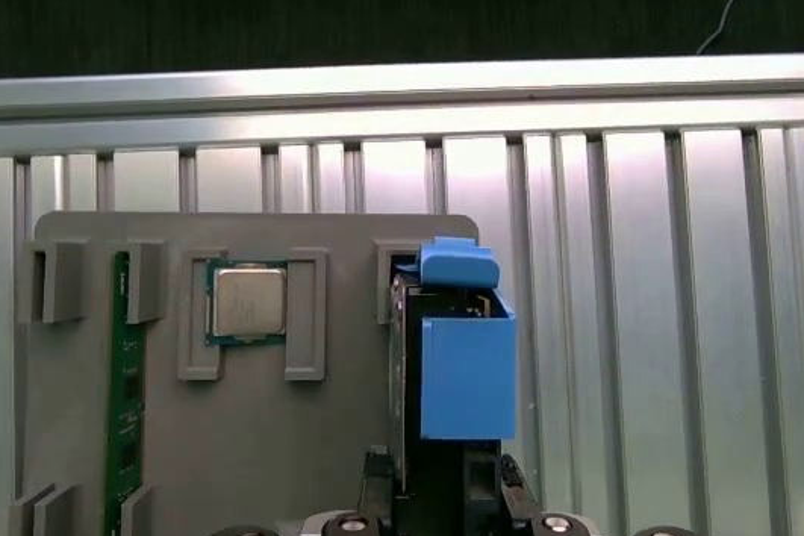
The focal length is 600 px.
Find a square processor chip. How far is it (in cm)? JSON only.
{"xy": [249, 302], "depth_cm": 26.7}
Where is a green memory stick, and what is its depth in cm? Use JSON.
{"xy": [120, 414], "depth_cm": 25.2}
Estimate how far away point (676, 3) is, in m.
1.16
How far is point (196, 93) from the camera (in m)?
0.29
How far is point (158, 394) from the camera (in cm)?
27.1
